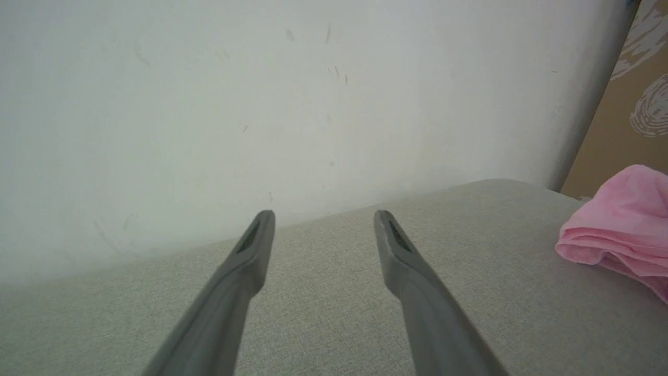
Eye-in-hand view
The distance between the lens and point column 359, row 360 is 18.6 centimeters.
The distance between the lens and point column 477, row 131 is 66.2 centimeters.
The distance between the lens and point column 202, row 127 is 39.2 centimeters.
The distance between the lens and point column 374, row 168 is 56.8 centimeters.
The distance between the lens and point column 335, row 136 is 49.4 centimeters.
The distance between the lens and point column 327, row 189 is 53.7 centimeters.
